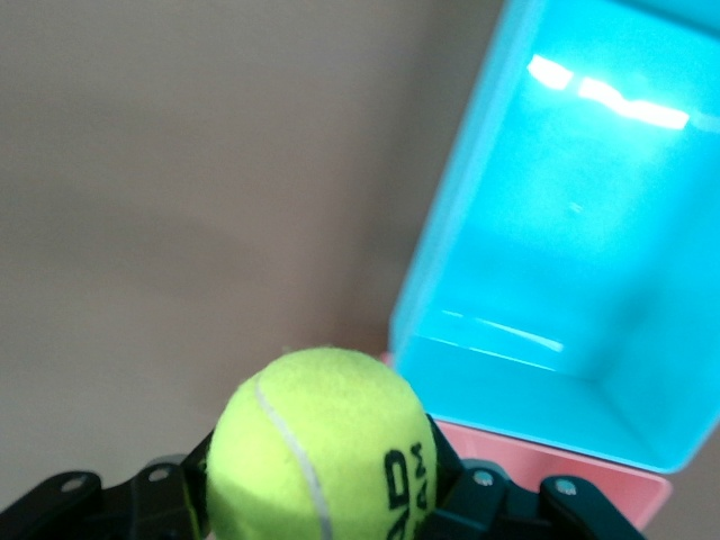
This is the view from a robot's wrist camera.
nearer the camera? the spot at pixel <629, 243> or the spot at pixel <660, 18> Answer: The spot at pixel <660, 18>
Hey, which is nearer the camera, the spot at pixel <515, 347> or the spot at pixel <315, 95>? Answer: The spot at pixel <315, 95>
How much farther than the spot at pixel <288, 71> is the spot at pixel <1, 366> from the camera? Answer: 8.0 cm
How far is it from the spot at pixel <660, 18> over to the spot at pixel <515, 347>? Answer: 28.1 cm
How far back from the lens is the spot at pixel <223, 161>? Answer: 33.9 cm
